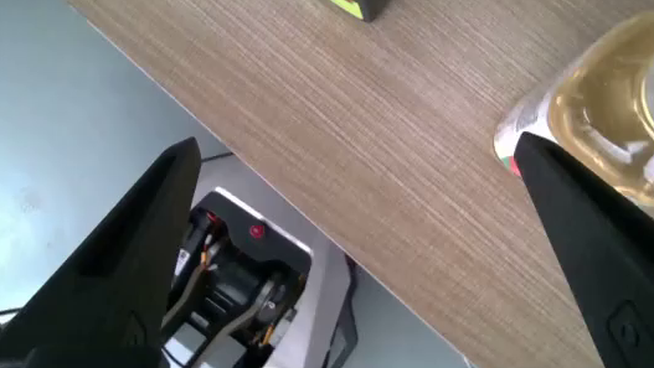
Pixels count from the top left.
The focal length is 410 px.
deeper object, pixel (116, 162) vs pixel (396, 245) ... Pixel (116, 162).
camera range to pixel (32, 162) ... 1.21 m.
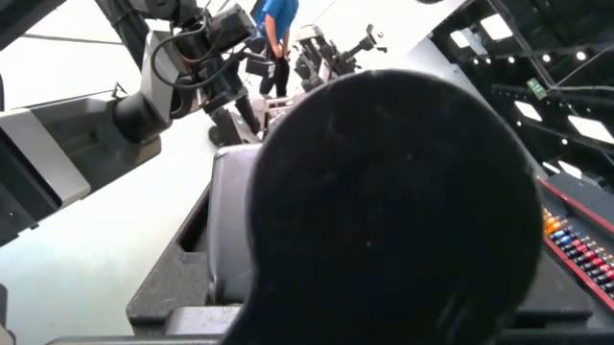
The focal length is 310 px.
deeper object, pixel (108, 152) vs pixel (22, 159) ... Pixel (108, 152).
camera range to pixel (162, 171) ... 1.75 m.
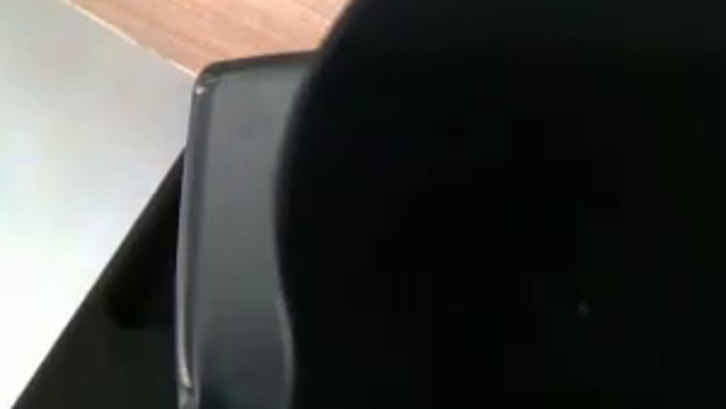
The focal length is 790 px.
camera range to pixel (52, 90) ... 1.59 m.
